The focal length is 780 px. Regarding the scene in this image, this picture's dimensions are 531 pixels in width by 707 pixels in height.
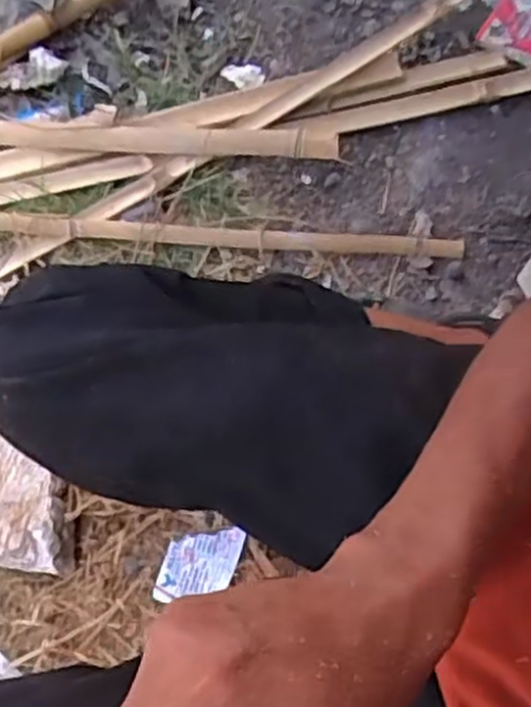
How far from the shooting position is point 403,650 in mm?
253

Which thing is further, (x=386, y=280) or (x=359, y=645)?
(x=386, y=280)

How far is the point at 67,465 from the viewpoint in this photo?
1.819ft

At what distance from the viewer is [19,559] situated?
2.533ft

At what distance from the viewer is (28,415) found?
535 millimetres

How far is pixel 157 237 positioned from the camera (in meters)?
0.886

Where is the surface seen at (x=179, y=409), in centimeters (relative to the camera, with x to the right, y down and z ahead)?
(-5.4, 3.6, 49.6)

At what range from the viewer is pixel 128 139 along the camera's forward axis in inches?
36.18

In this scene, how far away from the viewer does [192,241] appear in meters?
0.882

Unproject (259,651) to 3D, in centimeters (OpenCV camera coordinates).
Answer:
(-0.2, 8.8, 22.9)

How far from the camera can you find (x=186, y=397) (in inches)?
19.53

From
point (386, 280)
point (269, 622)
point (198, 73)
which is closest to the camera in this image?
point (269, 622)

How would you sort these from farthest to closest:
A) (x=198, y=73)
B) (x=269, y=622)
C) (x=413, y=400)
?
(x=198, y=73), (x=413, y=400), (x=269, y=622)

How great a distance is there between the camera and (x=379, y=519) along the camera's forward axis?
0.996ft

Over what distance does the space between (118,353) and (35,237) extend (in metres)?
0.442

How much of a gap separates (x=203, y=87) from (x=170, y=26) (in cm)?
10.2

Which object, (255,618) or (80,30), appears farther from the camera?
(80,30)

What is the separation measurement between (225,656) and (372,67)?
80.7cm

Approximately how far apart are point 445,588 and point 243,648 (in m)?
0.083

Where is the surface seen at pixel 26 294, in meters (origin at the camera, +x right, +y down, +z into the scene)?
(-0.168, -0.042, 0.560)

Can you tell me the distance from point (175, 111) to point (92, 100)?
4.64 inches

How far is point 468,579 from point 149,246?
0.675 m

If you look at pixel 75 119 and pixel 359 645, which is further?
pixel 75 119
